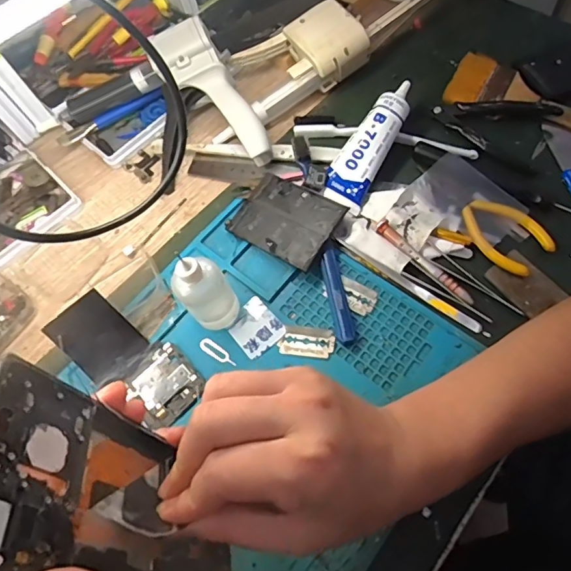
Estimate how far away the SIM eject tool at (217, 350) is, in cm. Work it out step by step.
Opposite edges: (200, 340), (235, 366)
Physical span across the view ≈ 3.2 cm
Span in pixels = √((235 − 200)² + (366 − 340)²) = 44 px
Focal length ≈ 480 px
Distance = focal length × physical span / span in pixels = 480 × 3.2 / 44 = 34.9 cm
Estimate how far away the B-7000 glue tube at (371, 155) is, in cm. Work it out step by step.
Opposite edges: (406, 79), (343, 205)
Physical span across the view ≈ 12.6 cm
Span in pixels = √((406 − 343)² + (205 − 79)²) = 141 px
Distance = focal length × physical span / span in pixels = 480 × 12.6 / 141 = 42.9 cm
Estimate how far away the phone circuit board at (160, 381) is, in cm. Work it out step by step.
Opposite edges: (145, 421), (199, 373)
Physical span across the view ≈ 5.2 cm
Span in pixels = √((199 − 145)² + (421 − 373)²) = 72 px
Distance = focal length × physical span / span in pixels = 480 × 5.2 / 72 = 34.7 cm
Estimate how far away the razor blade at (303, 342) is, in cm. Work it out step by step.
Opposite edges: (278, 341), (335, 349)
Physical span across the view ≈ 4.3 cm
Span in pixels = √((335 − 278)² + (349 − 341)²) = 58 px
Distance = focal length × physical span / span in pixels = 480 × 4.3 / 58 = 35.6 cm
